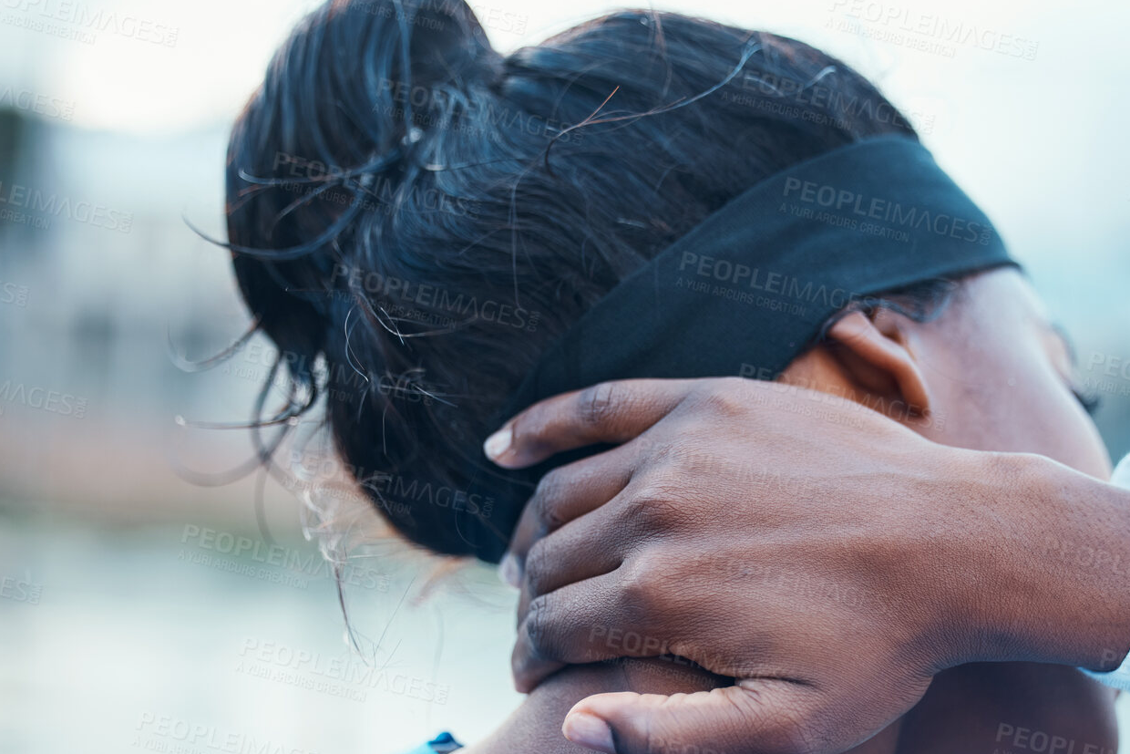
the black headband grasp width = 0.048 meters.
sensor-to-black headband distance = 0.375 meters.
